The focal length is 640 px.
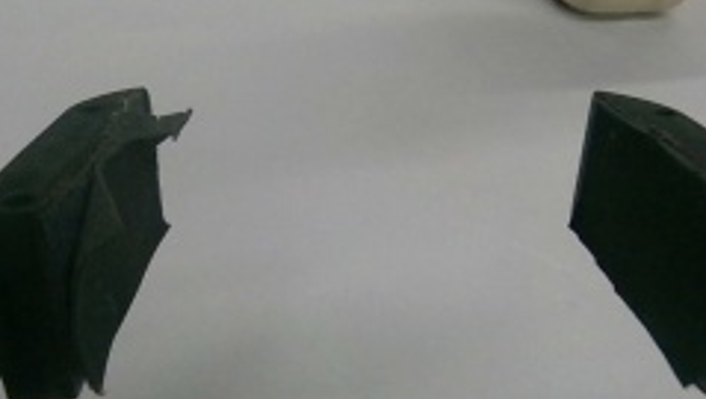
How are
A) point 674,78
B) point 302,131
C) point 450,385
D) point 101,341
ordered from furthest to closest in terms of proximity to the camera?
point 674,78 > point 302,131 > point 450,385 > point 101,341

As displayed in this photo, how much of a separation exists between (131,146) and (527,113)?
0.205 metres

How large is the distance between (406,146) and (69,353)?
173 millimetres

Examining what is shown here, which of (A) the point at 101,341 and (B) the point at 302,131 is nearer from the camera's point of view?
(A) the point at 101,341

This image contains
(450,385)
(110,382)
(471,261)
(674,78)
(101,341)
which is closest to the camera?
(101,341)

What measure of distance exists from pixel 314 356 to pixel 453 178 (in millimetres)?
89

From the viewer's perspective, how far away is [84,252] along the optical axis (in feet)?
0.259

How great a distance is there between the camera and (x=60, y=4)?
253mm

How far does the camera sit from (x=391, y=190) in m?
0.222

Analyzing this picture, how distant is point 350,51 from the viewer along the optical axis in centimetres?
27.0

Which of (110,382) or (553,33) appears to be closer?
(110,382)

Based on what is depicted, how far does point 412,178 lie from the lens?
8.98 inches

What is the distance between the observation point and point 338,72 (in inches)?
10.22

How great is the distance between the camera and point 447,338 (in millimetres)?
188

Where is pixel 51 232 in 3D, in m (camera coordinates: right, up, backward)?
(-0.035, -0.004, -0.073)

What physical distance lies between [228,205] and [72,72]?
0.272 feet

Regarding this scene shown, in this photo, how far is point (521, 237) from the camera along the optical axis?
220mm

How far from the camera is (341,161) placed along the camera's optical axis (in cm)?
22.7

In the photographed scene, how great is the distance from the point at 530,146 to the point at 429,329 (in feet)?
0.325

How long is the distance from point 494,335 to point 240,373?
0.248 feet

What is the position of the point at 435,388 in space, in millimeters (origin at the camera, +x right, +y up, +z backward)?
(22, -51, -177)

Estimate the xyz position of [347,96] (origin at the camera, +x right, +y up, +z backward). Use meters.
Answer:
(-0.002, 0.041, -0.251)

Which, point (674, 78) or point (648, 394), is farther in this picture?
point (674, 78)
